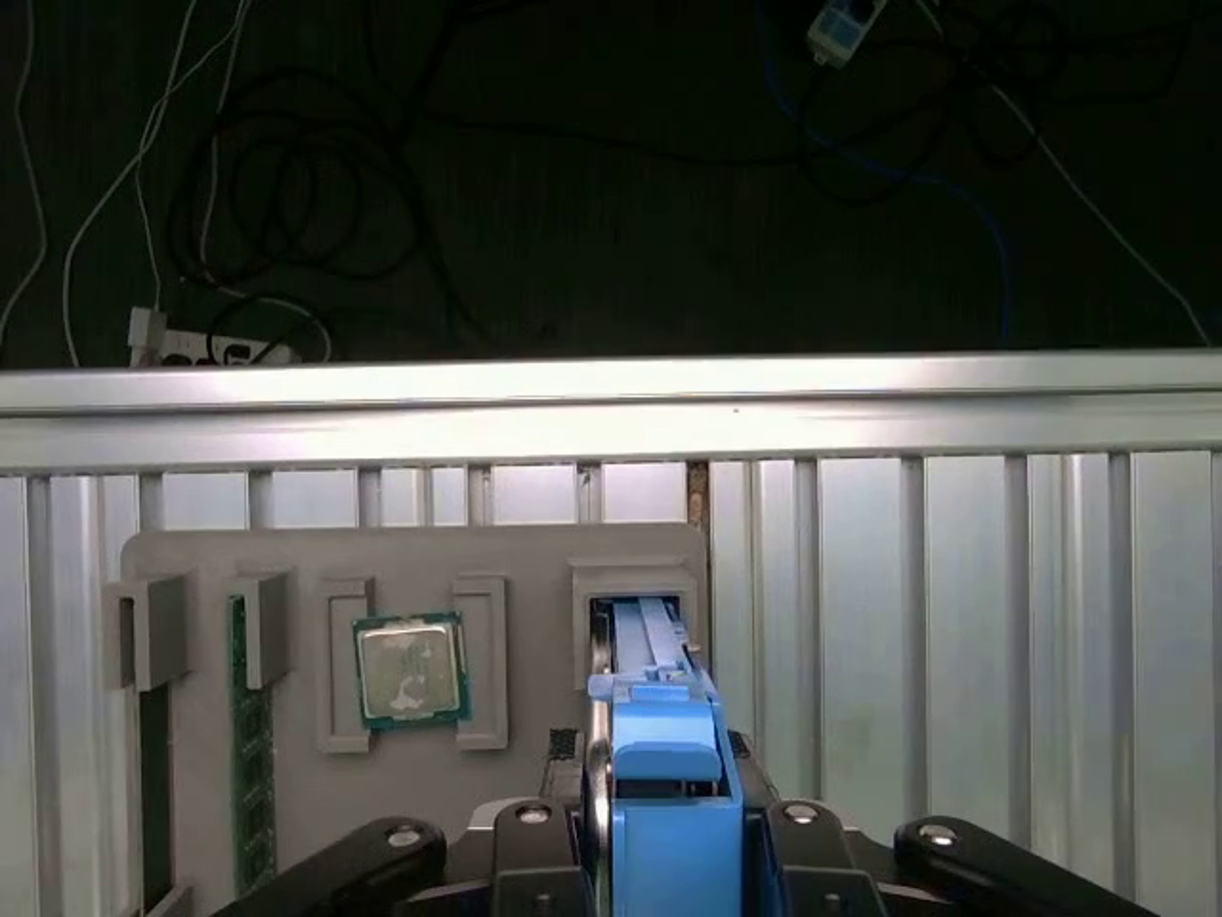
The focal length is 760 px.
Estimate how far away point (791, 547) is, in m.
0.280
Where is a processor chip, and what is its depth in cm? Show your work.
Location: (407, 671)
Edges: (358, 675), (465, 667)
Size in pixels = √((465 - 358)² + (675 - 667)²) = 107 px
Real size ≈ 3.6 cm
Distance = focal length · real size / size in pixels = 760 · 3.6 / 107 = 25.6 cm
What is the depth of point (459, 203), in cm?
110.0
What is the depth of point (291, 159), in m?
1.097
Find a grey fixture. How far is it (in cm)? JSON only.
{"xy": [342, 570], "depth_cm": 26.5}
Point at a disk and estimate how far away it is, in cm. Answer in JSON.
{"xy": [663, 757], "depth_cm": 12.2}
